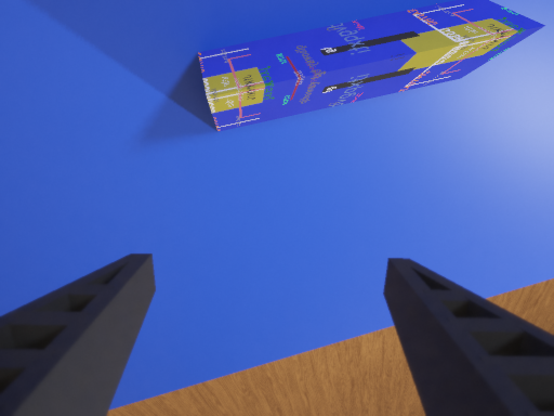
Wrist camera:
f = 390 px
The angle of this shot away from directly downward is 43°.
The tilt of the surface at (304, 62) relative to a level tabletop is 90°.
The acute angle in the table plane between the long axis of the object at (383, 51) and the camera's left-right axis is 7°.
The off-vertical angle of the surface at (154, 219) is 90°.
